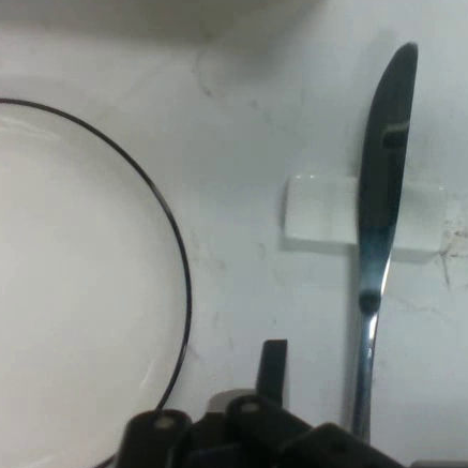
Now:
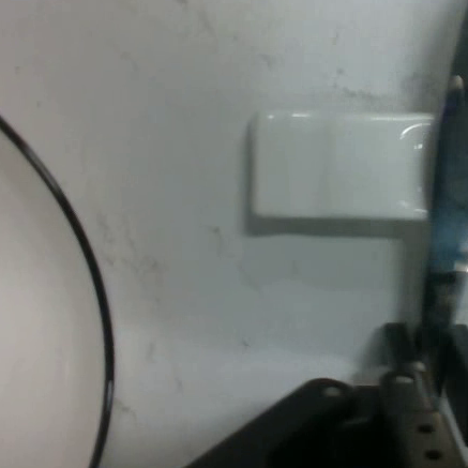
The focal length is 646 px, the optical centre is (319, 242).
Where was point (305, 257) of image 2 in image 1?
[317, 267]
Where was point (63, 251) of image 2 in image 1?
[169, 251]
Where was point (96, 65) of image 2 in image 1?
[198, 140]
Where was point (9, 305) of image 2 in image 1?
[134, 282]
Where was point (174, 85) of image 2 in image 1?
[243, 154]
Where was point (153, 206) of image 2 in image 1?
[224, 227]
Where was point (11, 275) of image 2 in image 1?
[137, 264]
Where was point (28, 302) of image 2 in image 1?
[145, 281]
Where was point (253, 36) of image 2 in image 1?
[293, 127]
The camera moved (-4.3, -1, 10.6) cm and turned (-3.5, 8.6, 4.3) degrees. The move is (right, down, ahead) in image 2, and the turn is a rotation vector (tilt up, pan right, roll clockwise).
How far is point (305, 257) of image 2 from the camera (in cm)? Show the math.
Match in image 1: (317, 267)
Lens distortion: small
Without the rotation = (317, 267) rotated by (3.5, -8.6, -4.3) degrees = (220, 231)
Shift in x = 220 - 305 = -85 px
Pixels from centre = 220 - 319 = -99 px
Depth = (focal length * move right - pixels from centre * move ahead) / shift = (646 * (-4.3) - (-99) * 10.6) / (-85) = (-2777.8 - (-1049.4)) / (-85) = -1728.4 / (-85) = 20.3 cm
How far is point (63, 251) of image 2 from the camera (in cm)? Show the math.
Match in image 1: (169, 251)
Lens distortion: small
Without the rotation = (169, 251) rotated by (3.5, -8.6, -4.3) degrees = (62, 227)
Shift in y = 227 - 251 = -24 px
Pixels from centre = 227 - 242 = -15 px
Depth = (focal length * move down - pixels from centre * move ahead) / shift = (646 * (-1) - (-15) * 10.6) / (-24) = (-646 - (-159)) / (-24) = -487 / (-24) = 20.3 cm
